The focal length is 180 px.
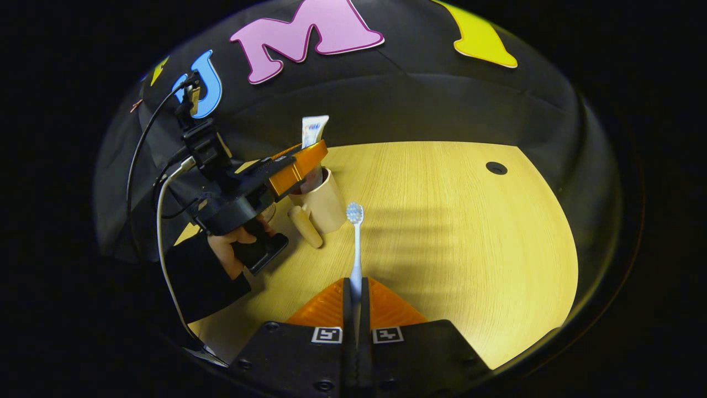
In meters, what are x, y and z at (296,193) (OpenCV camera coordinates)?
(-0.083, -0.017, 0.249)

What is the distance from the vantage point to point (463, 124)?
34.7 centimetres

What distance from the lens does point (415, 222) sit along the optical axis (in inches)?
10.65

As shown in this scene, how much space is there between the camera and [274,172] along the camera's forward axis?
161mm

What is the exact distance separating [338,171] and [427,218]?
0.266 meters

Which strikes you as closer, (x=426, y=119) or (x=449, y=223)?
(x=449, y=223)

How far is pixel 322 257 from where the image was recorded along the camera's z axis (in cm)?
26.5

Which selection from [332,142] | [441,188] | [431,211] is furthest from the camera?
[332,142]

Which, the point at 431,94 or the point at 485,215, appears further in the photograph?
the point at 431,94

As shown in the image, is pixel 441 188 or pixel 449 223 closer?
pixel 449 223

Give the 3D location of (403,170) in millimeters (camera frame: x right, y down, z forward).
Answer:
(111, -85, 382)

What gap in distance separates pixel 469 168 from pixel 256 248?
430mm

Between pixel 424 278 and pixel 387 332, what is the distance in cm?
16.3

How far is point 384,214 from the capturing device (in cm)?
30.0

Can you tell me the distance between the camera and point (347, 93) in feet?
1.139

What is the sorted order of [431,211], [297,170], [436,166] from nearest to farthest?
[297,170]
[431,211]
[436,166]

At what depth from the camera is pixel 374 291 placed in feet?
0.381

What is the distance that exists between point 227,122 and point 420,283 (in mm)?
758

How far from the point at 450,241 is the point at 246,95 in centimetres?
63.4

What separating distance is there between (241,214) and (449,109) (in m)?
0.463

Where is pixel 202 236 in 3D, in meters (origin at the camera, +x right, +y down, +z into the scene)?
(-0.165, 0.040, 0.138)

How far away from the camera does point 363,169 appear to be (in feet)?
1.385

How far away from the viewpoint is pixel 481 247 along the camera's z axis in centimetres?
20.3
